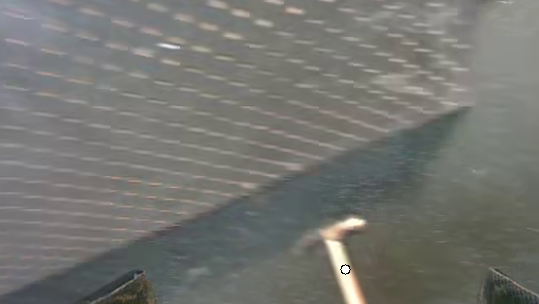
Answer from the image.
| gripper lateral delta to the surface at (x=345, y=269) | 0.023m to the right. |
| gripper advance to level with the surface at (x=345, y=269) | 0.171m. |
